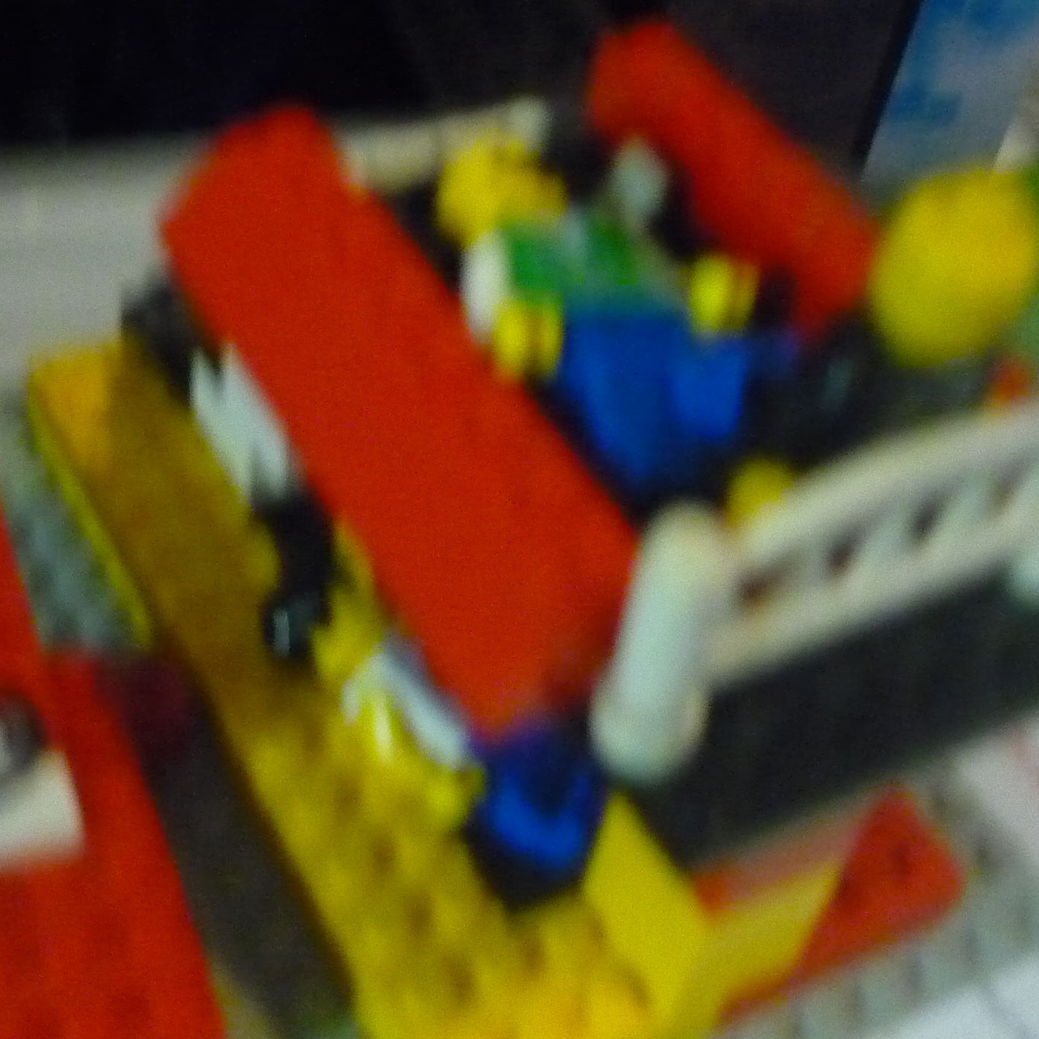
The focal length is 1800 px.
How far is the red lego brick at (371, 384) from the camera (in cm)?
15.3
